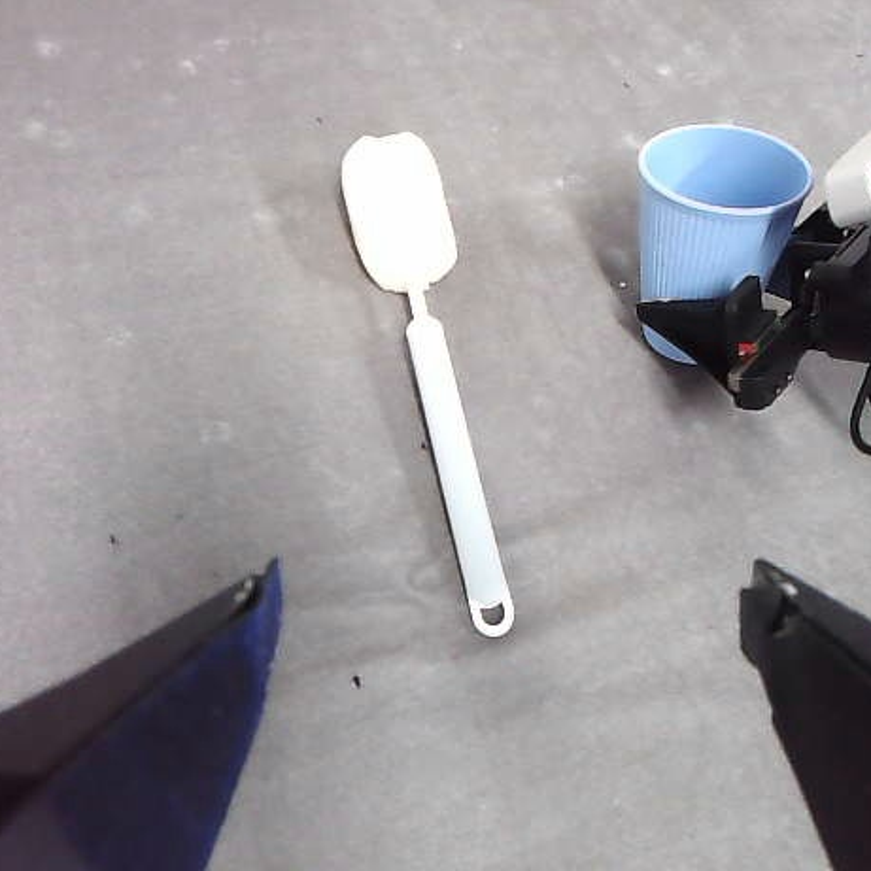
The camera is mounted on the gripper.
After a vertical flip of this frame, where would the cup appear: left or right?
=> Right.
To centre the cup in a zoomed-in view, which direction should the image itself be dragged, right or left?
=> Left.
